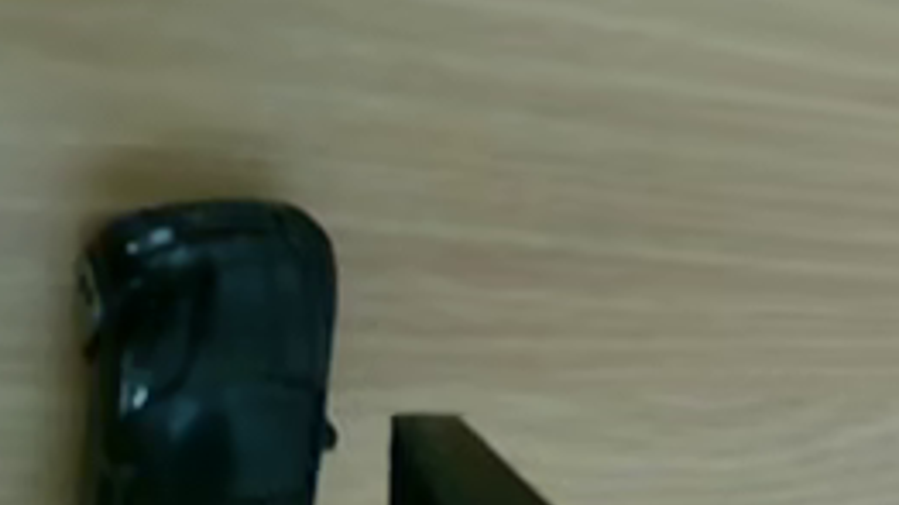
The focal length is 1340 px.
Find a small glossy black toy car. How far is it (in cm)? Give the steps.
Pixel: (207, 300)
Opposite edges: (85, 462), (314, 480)
Span in the image = √((314 - 85)² + (480 - 462)²) = 230 px
Real span ≈ 2.6 cm
Distance from the camera = focal length · real span / span in the image = 1340 · 2.6 / 230 = 15.1 cm
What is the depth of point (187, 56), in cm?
14.6
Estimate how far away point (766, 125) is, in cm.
18.1
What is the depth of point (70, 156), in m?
0.146
